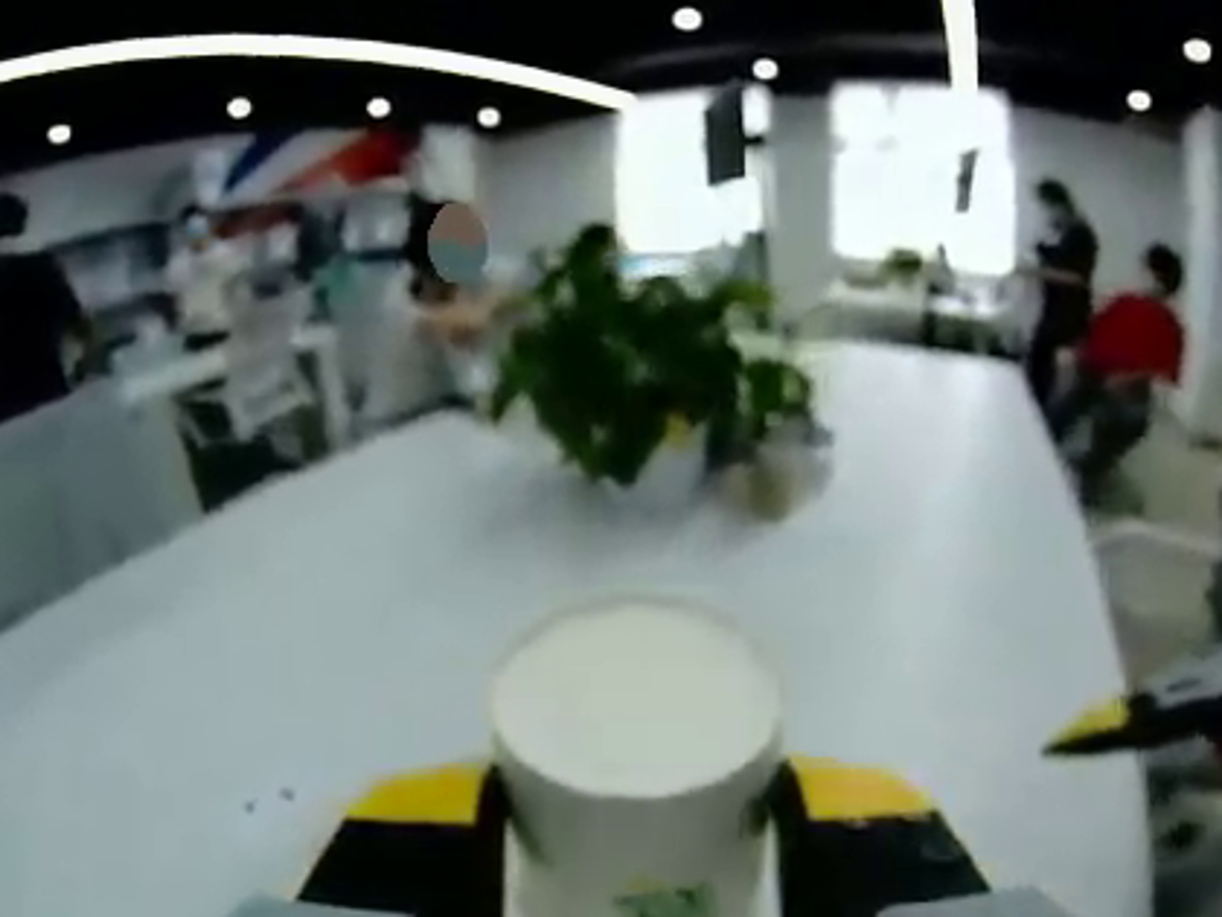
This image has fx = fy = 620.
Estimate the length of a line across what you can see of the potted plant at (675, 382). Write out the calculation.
Physical size ~ 33.0 cm
Opposite edges: (521, 323), (781, 423)
Apparent size = sqrt((781 - 521)**2 + (423 - 323)**2) = 279 px
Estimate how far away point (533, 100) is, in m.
5.420
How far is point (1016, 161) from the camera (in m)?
3.716
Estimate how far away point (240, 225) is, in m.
3.967
